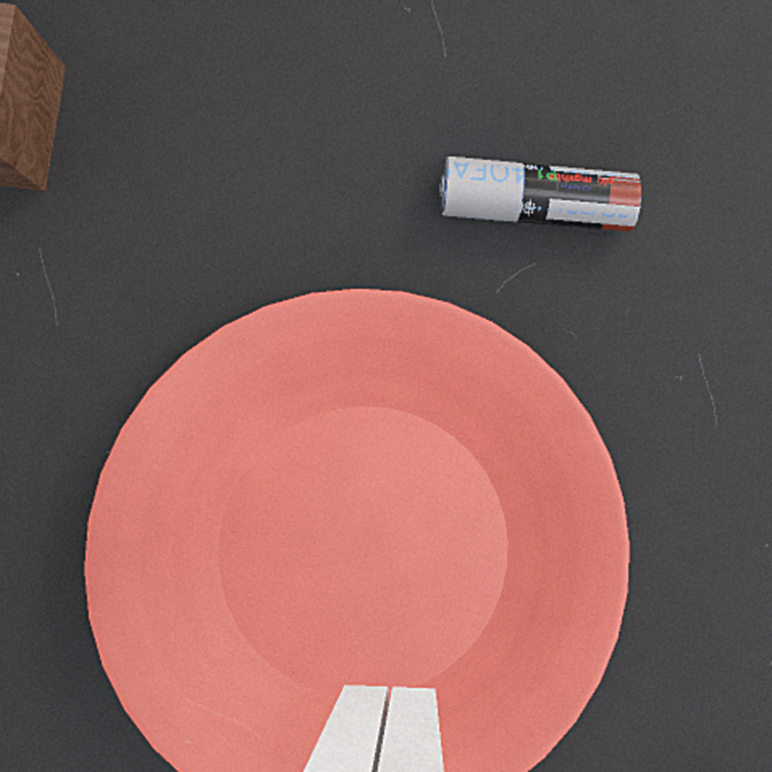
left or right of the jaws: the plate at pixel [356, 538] The answer is left.
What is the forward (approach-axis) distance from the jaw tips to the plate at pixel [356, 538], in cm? 18.5 cm along the approach axis.
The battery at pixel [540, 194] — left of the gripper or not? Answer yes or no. No
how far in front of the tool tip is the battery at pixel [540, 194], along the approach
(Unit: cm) 22.4 cm more.
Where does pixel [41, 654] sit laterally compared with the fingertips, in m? Approximately 0.140 m left.
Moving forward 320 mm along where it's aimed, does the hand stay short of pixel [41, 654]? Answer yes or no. No
